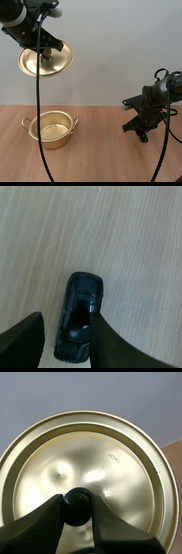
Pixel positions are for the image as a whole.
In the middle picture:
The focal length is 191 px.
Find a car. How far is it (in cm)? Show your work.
Pixel: (79, 295)
Edges: (69, 362), (88, 273)
Apparent size = √((88 - 69)² + (362 - 273)²) = 91 px
Physical size ≈ 6.7 cm
Depth = focal length · physical size / apparent size = 191 · 6.7 / 91 = 14.1 cm
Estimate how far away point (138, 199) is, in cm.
17.1
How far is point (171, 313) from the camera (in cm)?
17.1
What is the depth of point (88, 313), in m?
0.137
